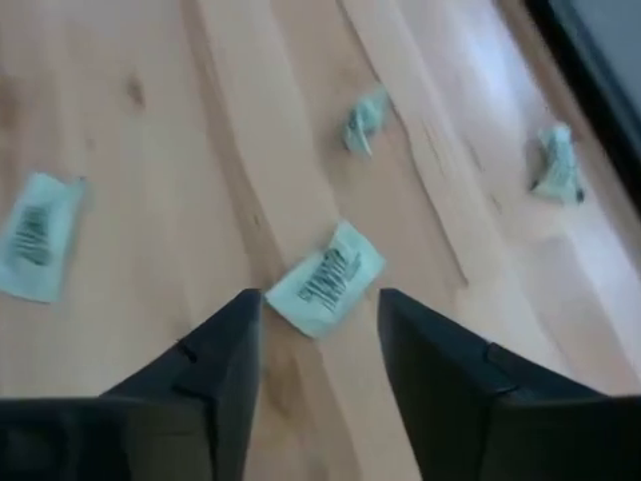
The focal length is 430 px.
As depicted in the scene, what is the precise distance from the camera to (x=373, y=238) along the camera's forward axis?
0.236m

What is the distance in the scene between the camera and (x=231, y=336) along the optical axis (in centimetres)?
7.7

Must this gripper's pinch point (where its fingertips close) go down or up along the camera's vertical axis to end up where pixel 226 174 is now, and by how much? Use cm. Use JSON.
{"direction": "up", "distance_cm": 5.3}

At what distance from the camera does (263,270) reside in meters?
0.218

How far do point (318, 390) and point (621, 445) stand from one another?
17.3 centimetres

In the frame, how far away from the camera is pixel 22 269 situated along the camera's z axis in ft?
0.621

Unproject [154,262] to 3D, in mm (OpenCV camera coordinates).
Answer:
(-81, 11, 207)

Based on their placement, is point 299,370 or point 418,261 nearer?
point 299,370

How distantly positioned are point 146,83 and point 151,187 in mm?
65

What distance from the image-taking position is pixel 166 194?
0.219 meters

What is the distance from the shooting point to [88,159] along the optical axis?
216 millimetres

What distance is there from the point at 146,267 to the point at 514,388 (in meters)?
0.181

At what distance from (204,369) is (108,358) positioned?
15.0 centimetres

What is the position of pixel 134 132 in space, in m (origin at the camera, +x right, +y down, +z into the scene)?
(-0.101, -0.058, 0.227)

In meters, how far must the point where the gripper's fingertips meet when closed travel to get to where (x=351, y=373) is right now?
0.111

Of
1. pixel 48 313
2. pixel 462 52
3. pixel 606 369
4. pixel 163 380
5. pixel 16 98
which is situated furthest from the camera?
pixel 462 52

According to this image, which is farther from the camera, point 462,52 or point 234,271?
point 462,52

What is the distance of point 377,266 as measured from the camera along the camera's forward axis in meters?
0.231

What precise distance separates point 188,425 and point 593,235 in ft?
0.915

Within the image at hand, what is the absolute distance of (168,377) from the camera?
0.062 meters

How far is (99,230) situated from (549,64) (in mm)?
306

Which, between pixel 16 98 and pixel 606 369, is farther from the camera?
pixel 606 369

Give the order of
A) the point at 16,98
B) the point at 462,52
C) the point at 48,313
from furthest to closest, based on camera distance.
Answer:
the point at 462,52
the point at 16,98
the point at 48,313

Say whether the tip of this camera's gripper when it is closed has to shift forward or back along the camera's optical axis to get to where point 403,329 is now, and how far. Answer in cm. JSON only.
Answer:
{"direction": "back", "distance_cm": 2.0}

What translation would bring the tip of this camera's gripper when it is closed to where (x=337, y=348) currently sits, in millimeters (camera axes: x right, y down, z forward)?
(5, 34, 103)

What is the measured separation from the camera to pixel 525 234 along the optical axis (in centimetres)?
25.7

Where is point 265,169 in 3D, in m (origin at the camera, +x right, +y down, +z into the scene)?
(-0.031, -0.039, 0.236)
